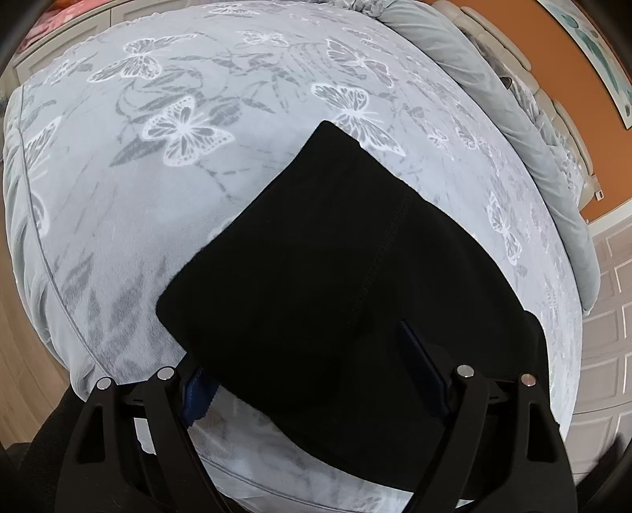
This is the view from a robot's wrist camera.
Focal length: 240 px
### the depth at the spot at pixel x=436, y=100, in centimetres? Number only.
36.3

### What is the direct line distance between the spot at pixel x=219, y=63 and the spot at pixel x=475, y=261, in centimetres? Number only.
33.1

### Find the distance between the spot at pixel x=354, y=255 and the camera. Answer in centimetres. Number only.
15.2

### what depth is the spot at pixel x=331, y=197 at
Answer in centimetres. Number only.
16.1

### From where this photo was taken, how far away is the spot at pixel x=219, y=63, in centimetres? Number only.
17.7

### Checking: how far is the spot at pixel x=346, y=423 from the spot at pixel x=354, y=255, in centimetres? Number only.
10.3

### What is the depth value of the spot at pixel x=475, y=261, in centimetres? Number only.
20.9

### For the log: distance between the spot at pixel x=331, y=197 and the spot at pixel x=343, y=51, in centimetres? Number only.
31.6

